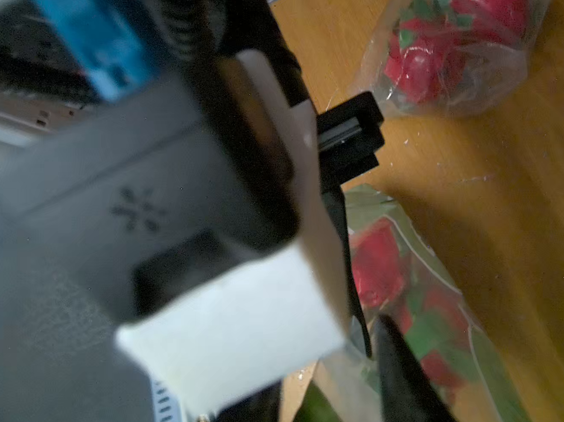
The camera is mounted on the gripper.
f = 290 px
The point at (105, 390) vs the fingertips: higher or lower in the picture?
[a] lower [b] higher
a

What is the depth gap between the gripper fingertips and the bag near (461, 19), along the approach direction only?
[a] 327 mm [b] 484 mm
a

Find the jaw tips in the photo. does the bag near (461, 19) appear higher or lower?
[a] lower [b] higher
b

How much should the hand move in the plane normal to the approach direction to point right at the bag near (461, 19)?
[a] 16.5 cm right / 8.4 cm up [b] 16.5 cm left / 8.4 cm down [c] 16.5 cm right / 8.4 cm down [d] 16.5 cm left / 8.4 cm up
a

